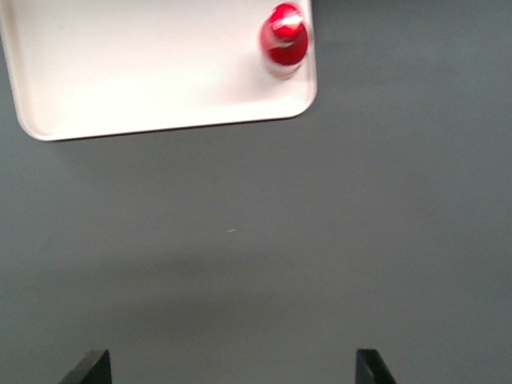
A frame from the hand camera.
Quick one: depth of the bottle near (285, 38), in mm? 424 mm
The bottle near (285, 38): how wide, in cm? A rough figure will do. 5 cm
